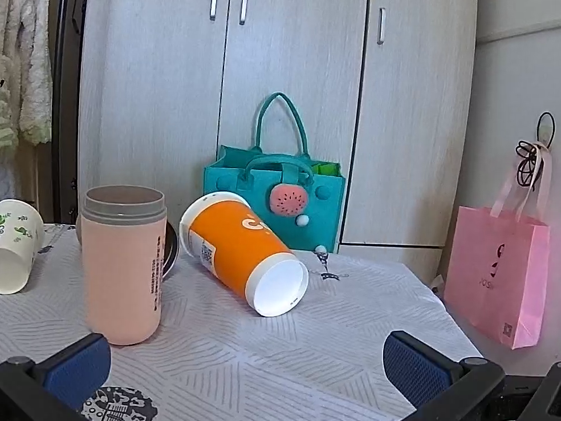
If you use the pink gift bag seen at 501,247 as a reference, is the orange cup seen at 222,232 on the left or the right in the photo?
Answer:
left
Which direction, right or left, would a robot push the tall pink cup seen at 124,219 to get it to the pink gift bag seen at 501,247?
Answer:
right
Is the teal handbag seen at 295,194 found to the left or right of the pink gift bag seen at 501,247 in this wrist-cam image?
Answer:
left
